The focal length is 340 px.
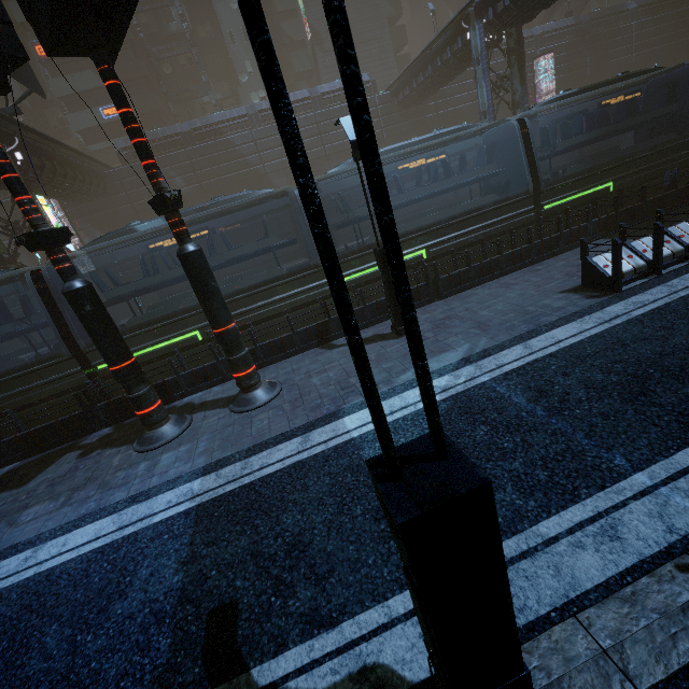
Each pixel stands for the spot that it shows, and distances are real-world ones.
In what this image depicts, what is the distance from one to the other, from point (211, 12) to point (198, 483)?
55.4 m

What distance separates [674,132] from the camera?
14852 millimetres

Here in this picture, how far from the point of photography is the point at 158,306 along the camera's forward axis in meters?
13.0

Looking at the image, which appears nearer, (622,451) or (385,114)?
(622,451)

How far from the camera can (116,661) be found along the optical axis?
385 centimetres

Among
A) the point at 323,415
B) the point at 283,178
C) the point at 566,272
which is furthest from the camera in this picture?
the point at 283,178

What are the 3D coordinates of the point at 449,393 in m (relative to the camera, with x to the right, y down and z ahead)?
(2.01, 0.94, 6.59)

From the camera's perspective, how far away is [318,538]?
4.52m

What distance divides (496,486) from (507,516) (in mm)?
450

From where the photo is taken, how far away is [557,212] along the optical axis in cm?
1335

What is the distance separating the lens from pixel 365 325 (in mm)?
11156

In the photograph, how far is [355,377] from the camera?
8.32 metres

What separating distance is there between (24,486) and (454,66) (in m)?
32.5

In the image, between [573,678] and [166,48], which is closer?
[573,678]

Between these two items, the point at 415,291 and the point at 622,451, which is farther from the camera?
the point at 415,291

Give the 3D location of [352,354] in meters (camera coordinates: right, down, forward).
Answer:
(0.03, 0.04, 1.46)

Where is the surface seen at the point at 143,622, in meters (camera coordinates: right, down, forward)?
(-2.44, 3.38, 4.18)

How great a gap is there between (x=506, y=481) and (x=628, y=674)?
199cm

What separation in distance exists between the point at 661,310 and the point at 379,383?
19.5 feet

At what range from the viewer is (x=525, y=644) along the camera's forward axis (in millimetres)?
2941

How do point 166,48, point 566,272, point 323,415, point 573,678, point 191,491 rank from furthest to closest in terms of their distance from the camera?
1. point 166,48
2. point 566,272
3. point 323,415
4. point 191,491
5. point 573,678

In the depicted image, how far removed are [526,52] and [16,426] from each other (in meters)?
49.3

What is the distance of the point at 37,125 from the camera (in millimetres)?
35219
